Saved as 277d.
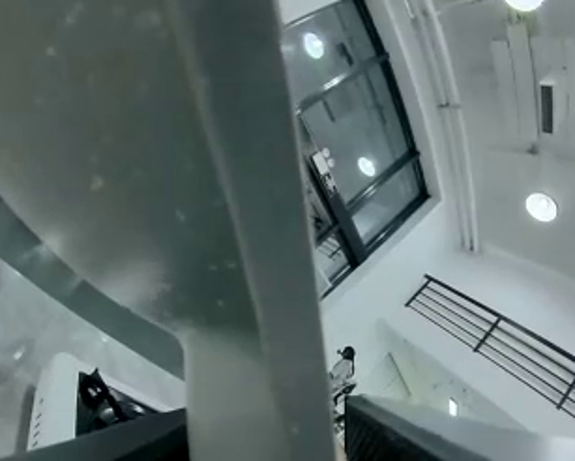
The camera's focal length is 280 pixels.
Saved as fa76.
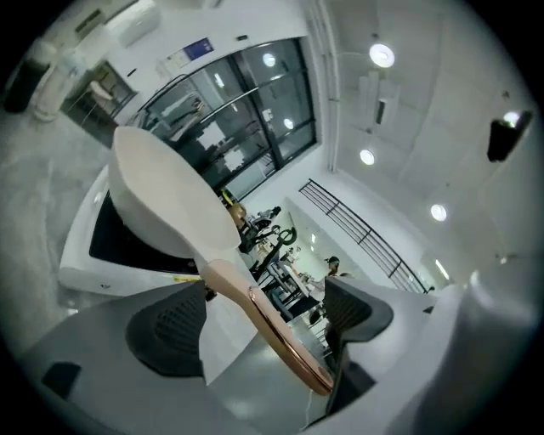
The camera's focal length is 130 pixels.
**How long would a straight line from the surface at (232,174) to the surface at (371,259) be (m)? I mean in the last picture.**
4.80 m.

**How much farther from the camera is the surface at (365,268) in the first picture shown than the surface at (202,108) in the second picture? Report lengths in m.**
2.47 m.

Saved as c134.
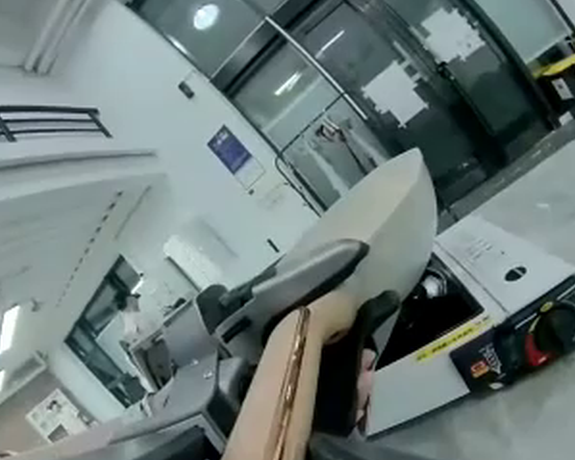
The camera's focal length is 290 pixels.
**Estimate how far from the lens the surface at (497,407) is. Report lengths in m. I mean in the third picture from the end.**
2.75 m.

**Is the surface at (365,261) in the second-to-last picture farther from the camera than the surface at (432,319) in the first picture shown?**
No.

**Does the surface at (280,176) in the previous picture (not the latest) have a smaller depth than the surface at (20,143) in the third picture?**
No.

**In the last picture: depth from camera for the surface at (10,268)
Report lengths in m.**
2.28 m.

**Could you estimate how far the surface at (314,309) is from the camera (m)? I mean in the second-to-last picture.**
1.79 m.

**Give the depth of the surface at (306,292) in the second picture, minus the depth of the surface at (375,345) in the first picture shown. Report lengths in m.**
-2.87 m.

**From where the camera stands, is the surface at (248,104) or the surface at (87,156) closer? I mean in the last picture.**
The surface at (87,156).

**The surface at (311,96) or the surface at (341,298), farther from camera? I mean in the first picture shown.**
The surface at (341,298).

